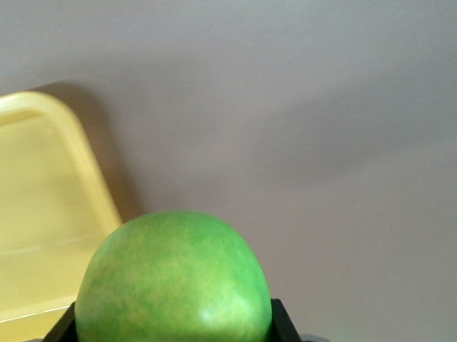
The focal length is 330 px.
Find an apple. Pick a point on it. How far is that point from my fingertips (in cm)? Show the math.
Where the fingertips would meet: pixel (177, 309), depth ~ 16.4 cm
Apple: pixel (173, 303), depth ~ 10.9 cm
Forward = object depth - fingertip depth = 10.9 - 16.4 = -5.5 cm
Right of the fingertips ~ 0.2 cm
Down from the fingertips ~ -2.2 cm
Total distance = sqrt(forward**2 + right**2 + down**2) = sqrt((-5.5)**2 + 0.2**2 + (-2.2)**2) = 5.9 cm
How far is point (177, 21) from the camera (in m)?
0.25
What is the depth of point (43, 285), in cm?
35.9
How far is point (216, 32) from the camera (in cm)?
25.8
